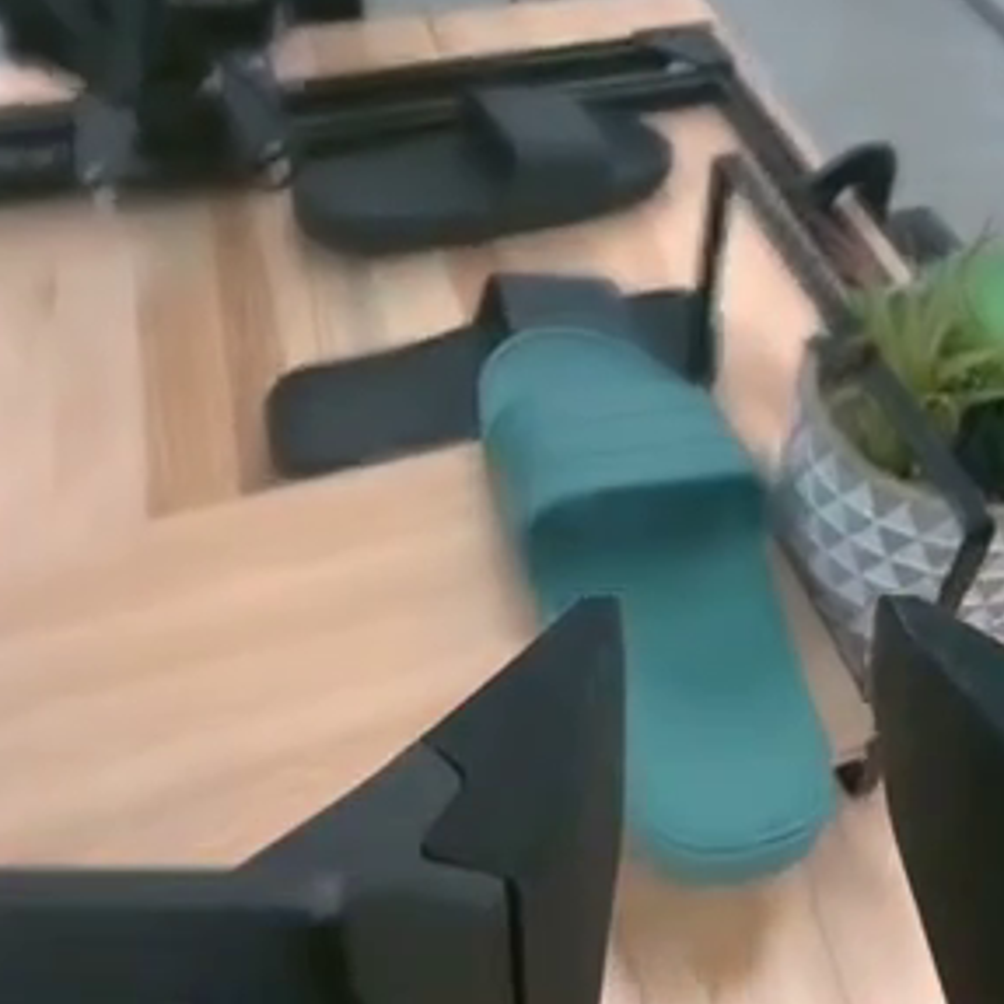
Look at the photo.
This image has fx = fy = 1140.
Camera depth of the black slide located at (543, 162) relative to the teal slide located at (627, 488): farther.
The vertical direction in the picture that takes the black slide located at (543, 162) to the teal slide located at (627, 488) is down.
